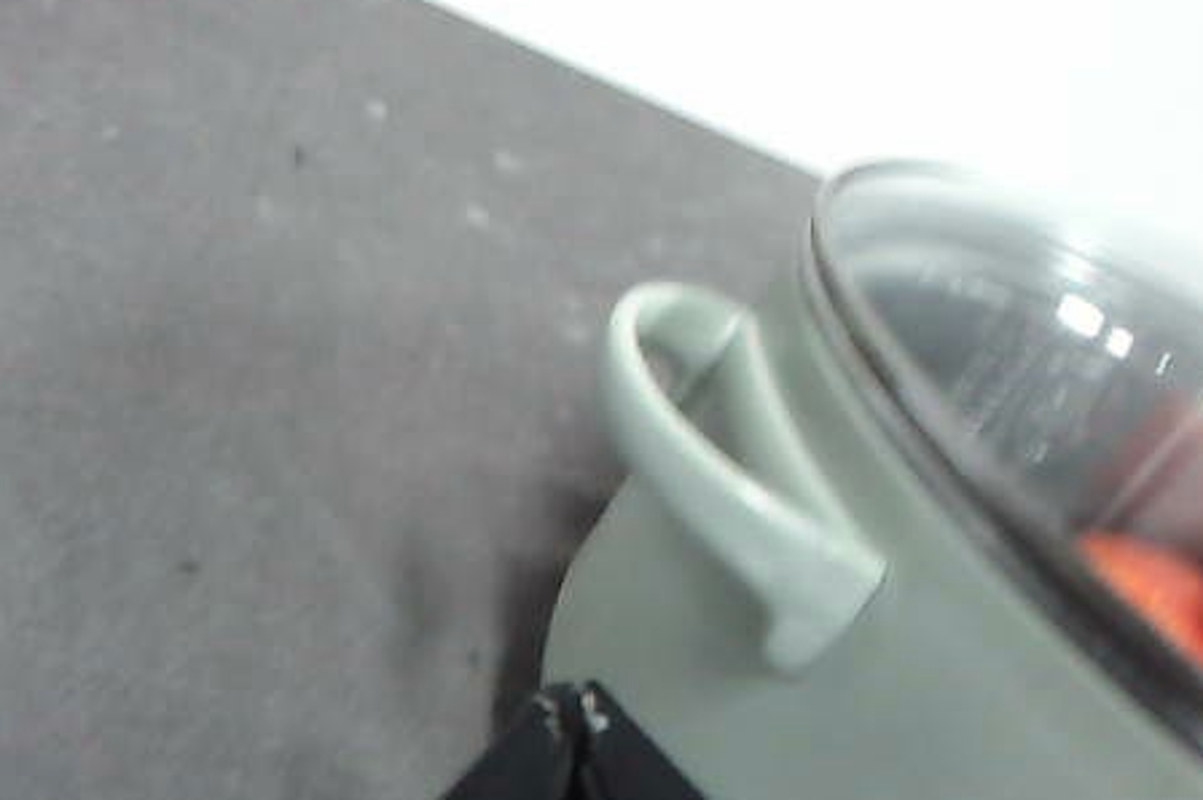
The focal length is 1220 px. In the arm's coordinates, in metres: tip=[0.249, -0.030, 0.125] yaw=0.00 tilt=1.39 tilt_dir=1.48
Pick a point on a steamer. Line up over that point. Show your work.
Steamer: at (930, 747)
Going straight down, the gripper lands: below the picture
Gap right in the picture ~ 0.060 m
Gap up in the picture ~ 0.029 m
Picture right, in the arm's axes = (cos(yaw), sin(yaw)) = (cos(0.00), sin(0.00)) = (1.000, 0.000)
Picture up, in the arm's axes = (-sin(yaw), cos(yaw)) = (0.000, 1.000)
Move = gap right * picture right + gap up * picture up = 0.060 * (1.000, 0.000) + 0.029 * (0.000, 1.000) = (0.060, 0.029) m
Goal = tip + move = (0.249, -0.030) + (0.060, 0.029) = (0.309, -0.001) m
Distance to move = sqrt(0.060**2 + 0.029**2) = 0.067 m
Lined up to begin with (within 0.02 m)? 0.067 >= 0.02, so no
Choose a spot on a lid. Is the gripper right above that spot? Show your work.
Lid: at (1091, 425)
Going straight down, the gripper lands: below the picture
Gap right in the picture ~ 0.159 m
Gap up in the picture ~ 0.190 m
Picture right, in the arm's axes = (cos(yaw), sin(yaw)) = (cos(0.00), sin(0.00)) = (1.000, 0.000)
Picture up, in the arm's axes = (-sin(yaw), cos(yaw)) = (0.000, 1.000)
Move = gap right * picture right + gap up * picture up = 0.159 * (1.000, 0.000) + 0.190 * (0.000, 1.000) = (0.159, 0.190) m
Goal = tip + move = (0.249, -0.030) + (0.159, 0.190) = (0.408, 0.160) m
Distance to move = sqrt(0.159**2 + 0.190**2) = 0.248 m
Lined up (within 0.02 m)? 0.248 >= 0.02, so no
